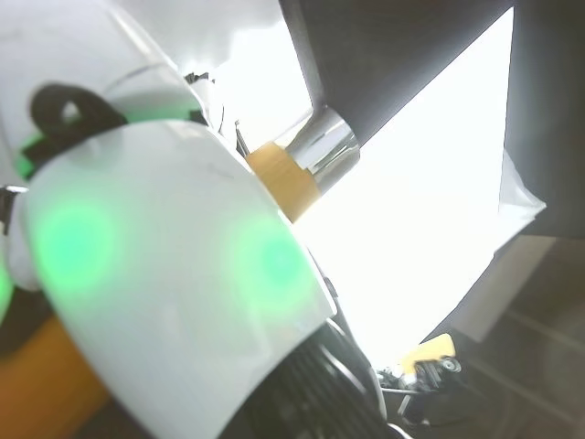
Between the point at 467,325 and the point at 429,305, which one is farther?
the point at 467,325

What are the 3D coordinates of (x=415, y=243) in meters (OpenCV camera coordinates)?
(0.184, -0.004, 0.502)

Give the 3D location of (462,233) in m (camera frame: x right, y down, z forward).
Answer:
(0.302, -0.024, 0.576)

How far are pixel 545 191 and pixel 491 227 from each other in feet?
0.471

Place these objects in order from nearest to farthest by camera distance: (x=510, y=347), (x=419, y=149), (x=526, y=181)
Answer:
(x=419, y=149) < (x=526, y=181) < (x=510, y=347)

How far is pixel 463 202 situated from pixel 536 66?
0.219 metres

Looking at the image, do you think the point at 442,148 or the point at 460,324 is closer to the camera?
the point at 442,148

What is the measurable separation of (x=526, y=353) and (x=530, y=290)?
1.318ft

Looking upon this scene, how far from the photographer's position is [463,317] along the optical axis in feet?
6.493

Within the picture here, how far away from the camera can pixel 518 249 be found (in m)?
2.013

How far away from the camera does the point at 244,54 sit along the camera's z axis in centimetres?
22.6

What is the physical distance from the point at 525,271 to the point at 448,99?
81.05 inches

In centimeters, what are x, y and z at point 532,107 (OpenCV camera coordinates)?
(37.4, -22.7, 48.1)

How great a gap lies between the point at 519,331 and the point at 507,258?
1.567ft

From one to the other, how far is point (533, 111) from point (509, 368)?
1899 millimetres

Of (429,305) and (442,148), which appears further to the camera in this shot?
(429,305)

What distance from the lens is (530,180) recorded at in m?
0.607

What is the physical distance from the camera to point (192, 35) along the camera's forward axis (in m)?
0.203

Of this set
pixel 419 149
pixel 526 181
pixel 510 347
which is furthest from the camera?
pixel 510 347

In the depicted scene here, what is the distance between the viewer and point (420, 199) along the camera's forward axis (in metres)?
0.458

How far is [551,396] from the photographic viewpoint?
172.0 centimetres

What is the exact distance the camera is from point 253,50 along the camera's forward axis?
8.94 inches

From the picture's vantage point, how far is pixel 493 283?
1981 millimetres
